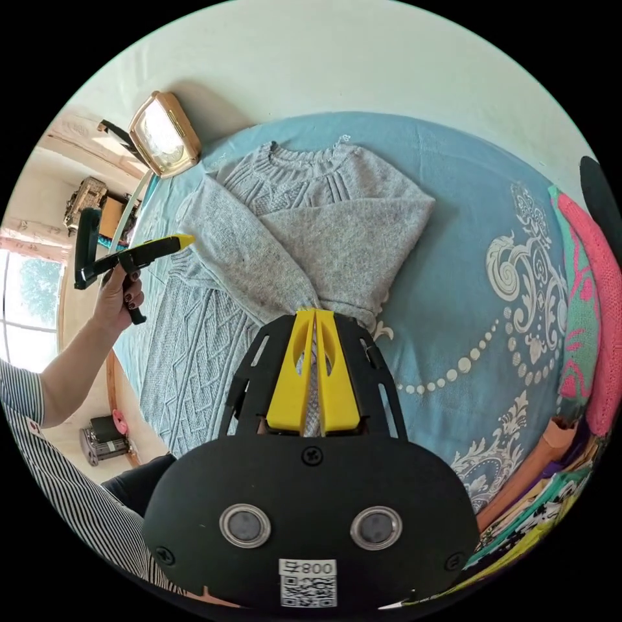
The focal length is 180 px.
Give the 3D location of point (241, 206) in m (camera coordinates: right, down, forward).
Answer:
(-0.158, -0.244, 0.341)

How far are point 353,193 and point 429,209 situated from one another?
13.1 cm

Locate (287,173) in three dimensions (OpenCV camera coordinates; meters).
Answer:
(-0.058, -0.322, 0.332)

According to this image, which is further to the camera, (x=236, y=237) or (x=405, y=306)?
(x=236, y=237)

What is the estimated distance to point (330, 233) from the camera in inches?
10.93

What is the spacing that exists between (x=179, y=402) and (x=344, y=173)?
0.671 m

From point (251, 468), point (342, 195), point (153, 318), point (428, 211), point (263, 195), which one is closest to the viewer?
point (251, 468)

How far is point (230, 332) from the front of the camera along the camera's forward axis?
0.341 m

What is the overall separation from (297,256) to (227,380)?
278 mm

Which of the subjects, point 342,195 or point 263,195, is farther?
point 263,195

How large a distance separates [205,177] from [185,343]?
48.5cm

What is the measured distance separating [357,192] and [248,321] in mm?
306

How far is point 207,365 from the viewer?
357mm

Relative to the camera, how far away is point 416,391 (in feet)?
0.771

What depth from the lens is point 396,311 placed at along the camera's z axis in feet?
0.853

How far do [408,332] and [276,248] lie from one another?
0.252 metres

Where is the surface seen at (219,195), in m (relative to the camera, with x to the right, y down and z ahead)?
(-0.246, -0.315, 0.376)

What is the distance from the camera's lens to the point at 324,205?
0.295 meters

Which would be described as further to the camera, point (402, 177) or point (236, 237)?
point (236, 237)

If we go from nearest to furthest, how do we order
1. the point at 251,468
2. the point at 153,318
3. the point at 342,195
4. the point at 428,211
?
the point at 251,468 → the point at 428,211 → the point at 342,195 → the point at 153,318

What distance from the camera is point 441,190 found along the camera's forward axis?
0.234 metres

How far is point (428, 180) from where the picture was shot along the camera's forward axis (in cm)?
24.1

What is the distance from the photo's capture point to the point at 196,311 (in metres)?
0.383
